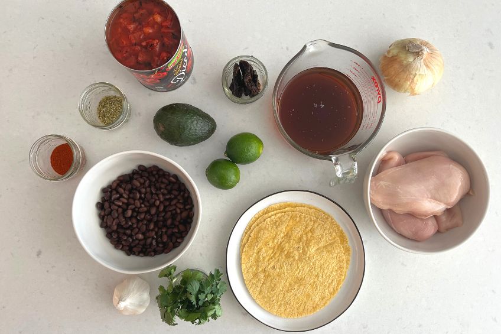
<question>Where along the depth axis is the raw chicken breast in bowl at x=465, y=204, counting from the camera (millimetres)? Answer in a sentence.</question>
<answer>Relative to the camera, the raw chicken breast in bowl at x=465, y=204 sits at a depth of 623 millimetres.</answer>
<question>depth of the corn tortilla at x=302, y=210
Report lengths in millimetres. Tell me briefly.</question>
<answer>The corn tortilla at x=302, y=210 sits 632 millimetres from the camera.</answer>
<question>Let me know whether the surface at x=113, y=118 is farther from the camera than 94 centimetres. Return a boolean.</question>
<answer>false</answer>
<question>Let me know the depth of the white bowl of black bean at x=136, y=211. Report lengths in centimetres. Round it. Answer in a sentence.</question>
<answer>In this image, the depth of the white bowl of black bean at x=136, y=211 is roughly 61 centimetres.</answer>
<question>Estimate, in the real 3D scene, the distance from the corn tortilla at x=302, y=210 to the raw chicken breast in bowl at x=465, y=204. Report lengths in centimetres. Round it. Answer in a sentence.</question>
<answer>The distance separating the corn tortilla at x=302, y=210 and the raw chicken breast in bowl at x=465, y=204 is roughly 22 centimetres.</answer>
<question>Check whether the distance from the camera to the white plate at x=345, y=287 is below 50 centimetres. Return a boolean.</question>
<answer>false</answer>
